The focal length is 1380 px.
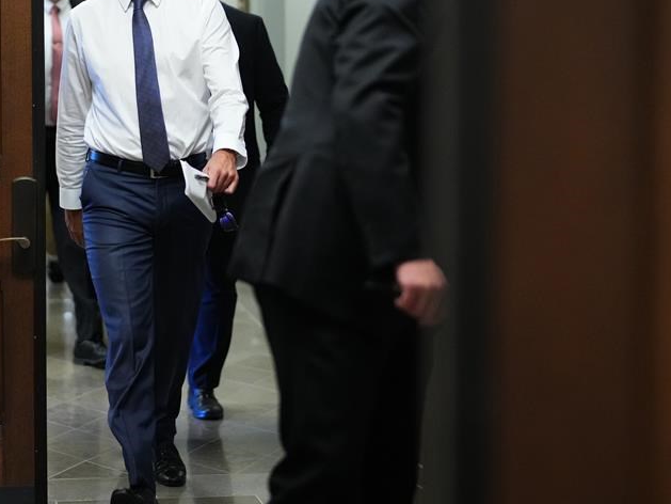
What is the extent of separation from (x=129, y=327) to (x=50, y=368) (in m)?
2.66

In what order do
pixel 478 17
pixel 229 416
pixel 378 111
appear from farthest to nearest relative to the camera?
pixel 229 416
pixel 378 111
pixel 478 17

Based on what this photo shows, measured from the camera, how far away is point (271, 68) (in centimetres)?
469

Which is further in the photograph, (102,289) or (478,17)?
(102,289)

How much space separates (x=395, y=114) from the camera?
6.93 ft

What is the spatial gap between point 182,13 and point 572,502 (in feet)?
10.3

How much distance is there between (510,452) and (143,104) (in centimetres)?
298

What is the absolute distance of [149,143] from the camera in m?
3.72

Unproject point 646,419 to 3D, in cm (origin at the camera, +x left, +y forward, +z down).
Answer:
(-20, 89, 11)

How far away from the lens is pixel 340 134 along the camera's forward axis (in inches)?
84.3

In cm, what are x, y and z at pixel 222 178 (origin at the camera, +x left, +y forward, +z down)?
(31, 372, -20)

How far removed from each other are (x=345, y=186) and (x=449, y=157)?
4.37 feet

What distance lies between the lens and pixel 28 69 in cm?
369

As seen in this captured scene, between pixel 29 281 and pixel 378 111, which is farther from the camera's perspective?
pixel 29 281

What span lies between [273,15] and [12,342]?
471cm

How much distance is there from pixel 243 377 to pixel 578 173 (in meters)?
5.33

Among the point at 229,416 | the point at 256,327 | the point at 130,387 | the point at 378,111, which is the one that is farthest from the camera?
the point at 256,327

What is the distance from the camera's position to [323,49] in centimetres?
225

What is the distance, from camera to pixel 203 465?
15.1 feet

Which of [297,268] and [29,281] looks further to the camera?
[29,281]

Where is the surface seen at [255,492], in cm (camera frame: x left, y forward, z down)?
(25, 426, 74)

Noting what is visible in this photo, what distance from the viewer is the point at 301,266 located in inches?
87.8

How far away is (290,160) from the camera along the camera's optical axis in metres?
2.26
